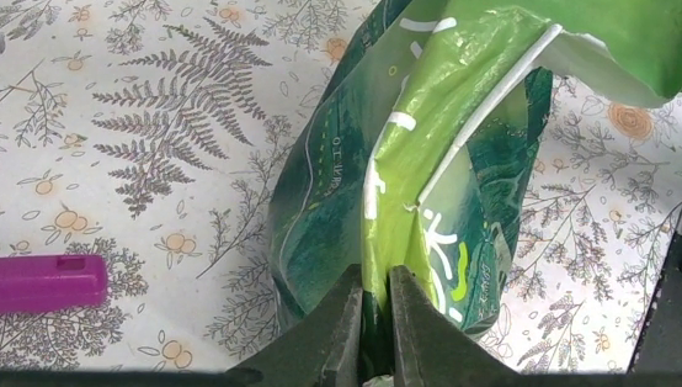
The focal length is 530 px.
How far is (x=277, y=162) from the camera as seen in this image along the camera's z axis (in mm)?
343

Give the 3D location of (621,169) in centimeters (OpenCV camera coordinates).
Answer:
(21.3, -1.8, 38.6)

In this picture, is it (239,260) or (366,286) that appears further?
(239,260)

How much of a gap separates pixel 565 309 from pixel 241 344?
200 millimetres

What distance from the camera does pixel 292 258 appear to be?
16.9 centimetres

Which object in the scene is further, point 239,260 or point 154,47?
point 154,47

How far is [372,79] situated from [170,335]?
188 millimetres

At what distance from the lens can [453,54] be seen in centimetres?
14.3

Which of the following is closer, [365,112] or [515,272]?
[365,112]

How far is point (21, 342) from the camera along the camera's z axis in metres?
0.274

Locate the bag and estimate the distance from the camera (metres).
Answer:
(441, 116), 0.143 metres

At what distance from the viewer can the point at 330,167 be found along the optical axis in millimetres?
173

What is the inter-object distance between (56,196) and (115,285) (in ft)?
0.210

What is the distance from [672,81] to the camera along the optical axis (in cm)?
14.6

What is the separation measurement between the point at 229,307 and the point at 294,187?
5.39 inches

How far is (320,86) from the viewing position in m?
0.376

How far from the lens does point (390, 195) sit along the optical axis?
0.139m

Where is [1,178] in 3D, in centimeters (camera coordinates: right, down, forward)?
(-18.9, -0.8, 31.2)
